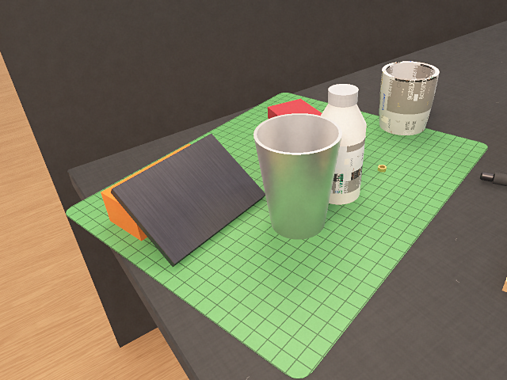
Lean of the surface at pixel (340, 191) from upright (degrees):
1
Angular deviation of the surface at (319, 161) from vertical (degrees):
7
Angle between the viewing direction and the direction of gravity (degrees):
55
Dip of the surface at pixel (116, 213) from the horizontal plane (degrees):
90
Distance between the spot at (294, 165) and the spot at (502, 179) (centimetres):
27.2
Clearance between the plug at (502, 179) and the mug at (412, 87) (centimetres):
12.2
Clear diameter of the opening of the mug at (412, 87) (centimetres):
6.4
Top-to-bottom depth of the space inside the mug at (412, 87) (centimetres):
7.6
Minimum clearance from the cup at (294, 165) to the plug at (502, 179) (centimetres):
19.5
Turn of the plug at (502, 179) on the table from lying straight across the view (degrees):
28
